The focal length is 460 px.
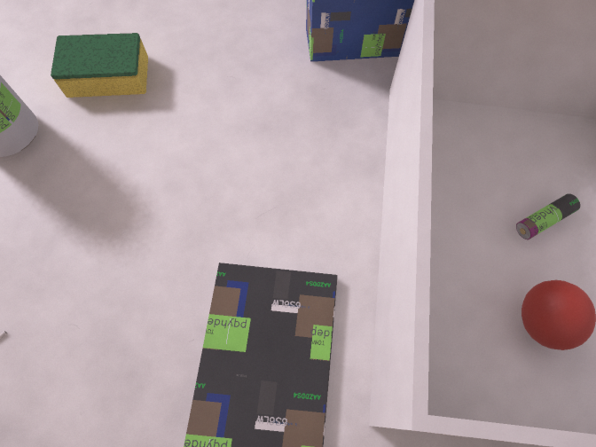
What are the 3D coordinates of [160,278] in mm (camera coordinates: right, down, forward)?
(-137, 54, 465)

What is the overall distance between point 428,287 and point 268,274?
20.1cm

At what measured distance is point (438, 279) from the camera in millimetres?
459

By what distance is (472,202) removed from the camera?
49.3cm

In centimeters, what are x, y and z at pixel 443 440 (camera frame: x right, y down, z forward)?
(13.1, 19.5, 40.4)

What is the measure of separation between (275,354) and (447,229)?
221 mm

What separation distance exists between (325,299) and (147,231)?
19.7cm

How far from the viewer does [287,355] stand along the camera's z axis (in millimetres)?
422

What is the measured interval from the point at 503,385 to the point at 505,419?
0.030 meters

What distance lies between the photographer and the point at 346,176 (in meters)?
0.510

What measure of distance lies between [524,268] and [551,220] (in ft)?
0.189

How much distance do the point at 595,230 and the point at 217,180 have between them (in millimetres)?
416

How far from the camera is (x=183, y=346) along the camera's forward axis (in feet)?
1.438

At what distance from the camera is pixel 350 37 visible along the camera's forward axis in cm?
54.1

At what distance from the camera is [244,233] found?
483mm

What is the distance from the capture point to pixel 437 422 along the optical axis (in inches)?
10.02

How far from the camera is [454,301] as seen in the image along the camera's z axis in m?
0.450

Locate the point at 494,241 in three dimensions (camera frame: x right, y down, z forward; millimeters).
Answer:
(209, 19, 475)
